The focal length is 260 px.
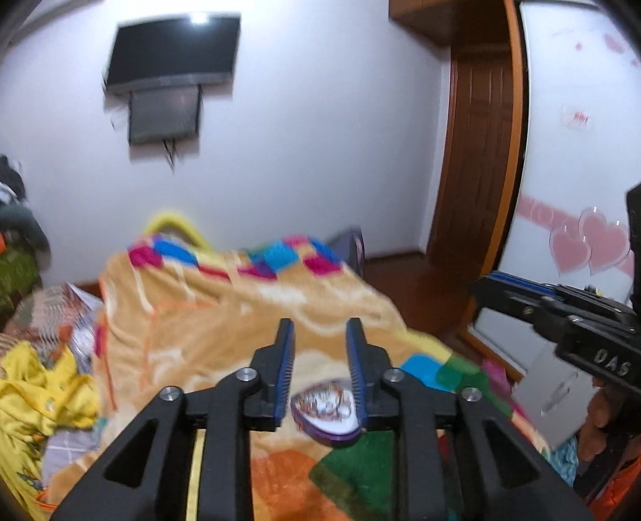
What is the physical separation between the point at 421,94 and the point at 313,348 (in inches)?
81.56

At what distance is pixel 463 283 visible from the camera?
1.87m

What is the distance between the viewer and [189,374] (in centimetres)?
33.2

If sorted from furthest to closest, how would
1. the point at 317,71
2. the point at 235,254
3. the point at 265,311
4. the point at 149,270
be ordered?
the point at 317,71 → the point at 235,254 → the point at 149,270 → the point at 265,311

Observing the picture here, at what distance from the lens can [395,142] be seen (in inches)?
67.55

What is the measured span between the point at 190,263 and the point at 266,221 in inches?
36.52

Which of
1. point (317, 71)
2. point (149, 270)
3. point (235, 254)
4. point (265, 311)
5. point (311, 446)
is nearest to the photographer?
point (311, 446)

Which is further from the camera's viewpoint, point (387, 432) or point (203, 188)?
point (203, 188)

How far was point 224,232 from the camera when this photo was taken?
1463 millimetres

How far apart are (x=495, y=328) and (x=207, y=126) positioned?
1873 mm

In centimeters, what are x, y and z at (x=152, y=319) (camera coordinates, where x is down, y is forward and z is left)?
(13.4, 48.4, 38.3)

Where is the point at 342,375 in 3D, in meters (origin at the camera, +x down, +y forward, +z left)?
(0.181, 0.374, -0.035)

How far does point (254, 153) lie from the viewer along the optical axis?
4.404ft

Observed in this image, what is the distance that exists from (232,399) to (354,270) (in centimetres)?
155.3

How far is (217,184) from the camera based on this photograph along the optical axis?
4.341 feet

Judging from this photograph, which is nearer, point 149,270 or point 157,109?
point 149,270

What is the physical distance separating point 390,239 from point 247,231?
3.885 ft

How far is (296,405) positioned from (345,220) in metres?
1.61

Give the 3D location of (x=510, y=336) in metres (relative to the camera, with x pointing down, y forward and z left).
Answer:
(0.387, 0.998, -0.963)

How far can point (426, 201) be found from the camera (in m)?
2.12

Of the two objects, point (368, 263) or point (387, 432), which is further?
point (368, 263)

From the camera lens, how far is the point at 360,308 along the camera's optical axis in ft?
2.26

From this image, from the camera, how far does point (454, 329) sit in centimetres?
138.8
